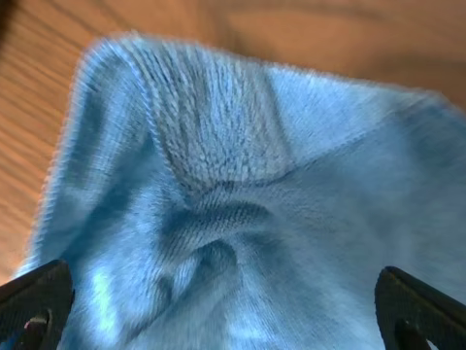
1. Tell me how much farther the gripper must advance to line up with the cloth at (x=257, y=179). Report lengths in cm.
7.4
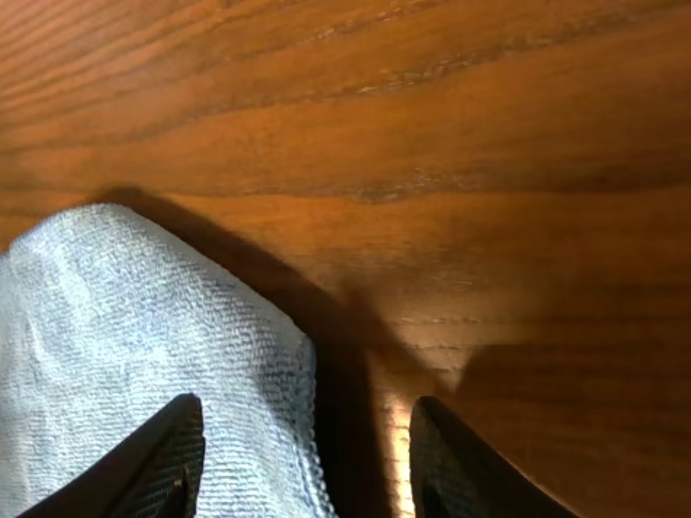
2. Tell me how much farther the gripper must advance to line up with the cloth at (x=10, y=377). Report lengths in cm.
8.7
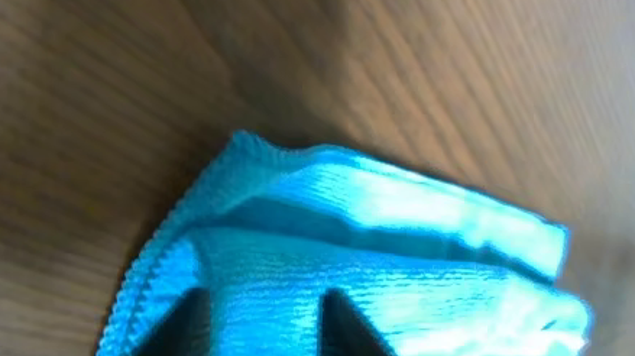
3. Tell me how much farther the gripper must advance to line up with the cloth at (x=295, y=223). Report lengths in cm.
4.9
